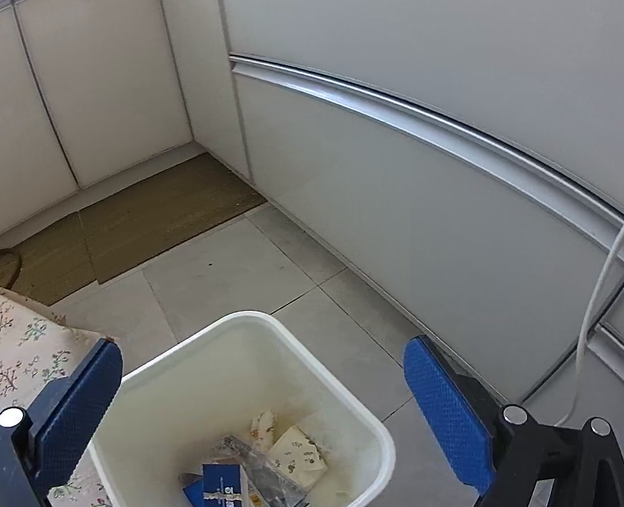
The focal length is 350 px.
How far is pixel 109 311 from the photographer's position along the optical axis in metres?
0.677

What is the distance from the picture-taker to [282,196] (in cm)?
73.3

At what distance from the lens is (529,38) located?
0.212 meters

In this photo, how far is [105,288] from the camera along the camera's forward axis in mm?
725

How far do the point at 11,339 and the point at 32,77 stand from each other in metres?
0.736

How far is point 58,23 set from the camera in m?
0.589

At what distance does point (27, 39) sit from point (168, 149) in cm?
58.3

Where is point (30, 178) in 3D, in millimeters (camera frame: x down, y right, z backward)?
(-217, -799, -762)

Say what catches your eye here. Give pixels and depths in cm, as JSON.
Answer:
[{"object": "blue carton", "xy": [220, 496], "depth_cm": 34.8}, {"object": "bin", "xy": [246, 324], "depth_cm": 34.8}]

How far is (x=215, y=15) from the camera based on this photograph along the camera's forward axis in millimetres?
569

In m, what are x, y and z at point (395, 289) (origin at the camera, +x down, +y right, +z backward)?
(0.058, 0.135, -0.560)

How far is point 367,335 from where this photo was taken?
62.9 cm

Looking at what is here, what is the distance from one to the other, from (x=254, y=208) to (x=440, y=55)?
0.685m

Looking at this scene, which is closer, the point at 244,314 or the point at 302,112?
the point at 244,314

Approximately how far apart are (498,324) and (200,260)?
2.074 feet

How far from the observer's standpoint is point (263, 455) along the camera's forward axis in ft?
1.423

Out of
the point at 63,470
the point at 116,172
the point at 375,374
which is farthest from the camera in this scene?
the point at 116,172

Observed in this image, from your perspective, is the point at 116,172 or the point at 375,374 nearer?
the point at 375,374
